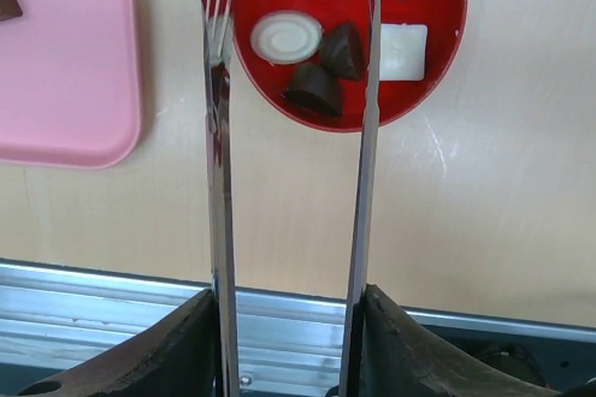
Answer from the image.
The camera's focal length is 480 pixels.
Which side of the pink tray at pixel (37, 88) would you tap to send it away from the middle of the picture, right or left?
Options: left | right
right
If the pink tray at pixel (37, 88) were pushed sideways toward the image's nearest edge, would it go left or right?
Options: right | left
left
